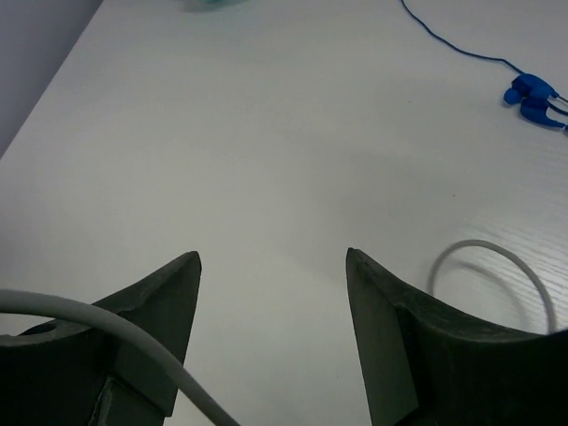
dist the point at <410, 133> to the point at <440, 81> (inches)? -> 2.0 inches
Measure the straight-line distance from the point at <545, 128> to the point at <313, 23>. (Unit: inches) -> 9.5 inches
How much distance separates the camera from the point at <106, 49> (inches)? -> 21.4 inches
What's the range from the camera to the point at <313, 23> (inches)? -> 15.0 inches
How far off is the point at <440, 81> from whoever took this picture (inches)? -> 11.8 inches
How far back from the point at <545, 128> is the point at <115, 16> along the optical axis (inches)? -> 12.2 inches
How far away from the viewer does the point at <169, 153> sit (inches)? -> 16.0 inches
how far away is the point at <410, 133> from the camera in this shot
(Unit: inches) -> 11.6 inches
